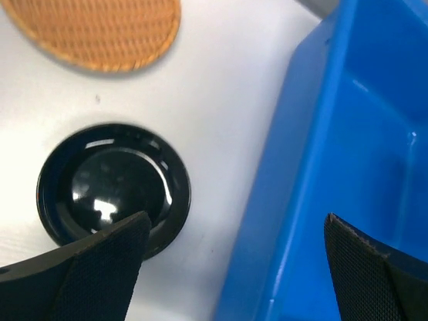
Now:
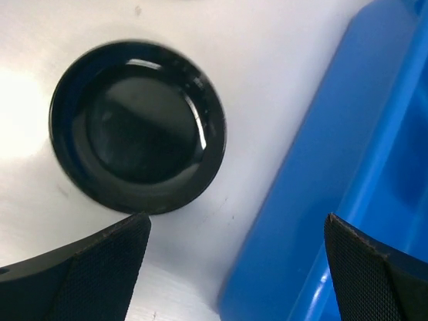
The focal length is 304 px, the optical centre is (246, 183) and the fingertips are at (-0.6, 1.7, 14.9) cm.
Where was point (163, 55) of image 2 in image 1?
[123, 131]
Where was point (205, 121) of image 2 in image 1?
[169, 178]
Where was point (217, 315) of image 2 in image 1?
out of view
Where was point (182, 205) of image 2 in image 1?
[161, 249]
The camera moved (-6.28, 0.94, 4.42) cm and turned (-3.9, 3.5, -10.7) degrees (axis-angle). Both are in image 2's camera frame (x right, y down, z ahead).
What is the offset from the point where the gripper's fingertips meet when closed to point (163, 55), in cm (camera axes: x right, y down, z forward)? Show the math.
Match in image 1: (123, 131)
Lens distortion: small
Without the rotation = (123, 131) rotated by (3.9, -3.5, 10.7) degrees = (113, 83)
Disparity in x = 113 - 163 = -50 px
Pixels from centre = 113 - 246 = -133 px
Depth = (focal length × move right - pixels from centre × move ahead) / disparity = (304 × (-6.28) - (-133) × 4.42) / (-50) = (-1909.12 - (-587.86)) / (-50) = -1321.26 / (-50) = 26.4 cm
Right of the camera = (x - centre x) × depth / focal length = (163 - 246) × 26.4 / 304 = -7.2 cm
Down from the camera = (y - centre y) × depth / focal length = (55 - 183) × 26.4 / 304 = -11.1 cm
From the fingertips = (right, down, depth) - fingertips = (-7.2, -11.1, 26.4) - (-0.6, 1.7, 14.9) = (-6.6, -12.8, 11.5) cm
Is that point where the fingertips would close? no
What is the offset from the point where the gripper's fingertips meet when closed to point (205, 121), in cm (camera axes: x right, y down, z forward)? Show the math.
Match in image 1: (169, 178)
Lens distortion: small
Without the rotation = (169, 178) rotated by (3.9, -3.5, 10.7) degrees = (153, 141)
Disparity in x = 153 - 205 = -52 px
Pixels from centre = 153 - 246 = -93 px
Depth = (focal length × move right - pixels from centre × move ahead) / disparity = (304 × (-6.28) - (-93) × 4.42) / (-52) = (-1909.12 - (-411.06)) / (-52) = -1498.06 / (-52) = 28.8 cm
Right of the camera = (x - centre x) × depth / focal length = (205 - 246) × 28.8 / 304 = -3.9 cm
Down from the camera = (y - centre y) × depth / focal length = (121 - 183) × 28.8 / 304 = -5.9 cm
From the fingertips = (right, down, depth) - fingertips = (-3.9, -5.9, 28.8) - (-0.6, 1.7, 14.9) = (-3.3, -7.6, 13.9) cm
Is that point where the fingertips would close? no
